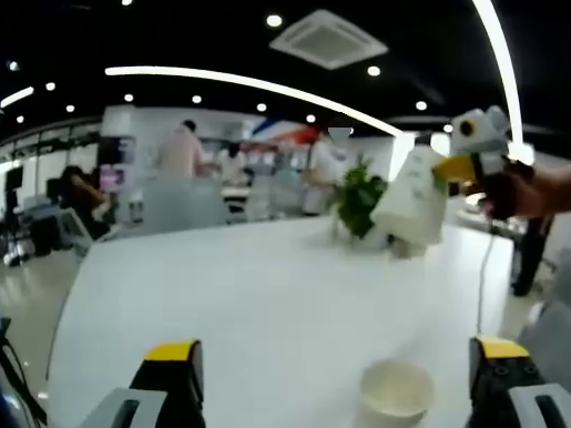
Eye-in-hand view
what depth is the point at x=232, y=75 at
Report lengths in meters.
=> 3.13
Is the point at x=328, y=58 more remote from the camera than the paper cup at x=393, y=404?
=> Yes
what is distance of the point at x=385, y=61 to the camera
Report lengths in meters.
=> 2.67
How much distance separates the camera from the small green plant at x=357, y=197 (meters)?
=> 0.85
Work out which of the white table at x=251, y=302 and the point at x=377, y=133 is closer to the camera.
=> white table at x=251, y=302
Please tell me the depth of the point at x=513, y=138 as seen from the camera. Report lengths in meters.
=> 2.90
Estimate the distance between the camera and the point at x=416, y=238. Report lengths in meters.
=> 0.19
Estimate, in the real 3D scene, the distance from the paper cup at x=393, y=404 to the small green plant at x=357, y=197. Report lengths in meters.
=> 0.77
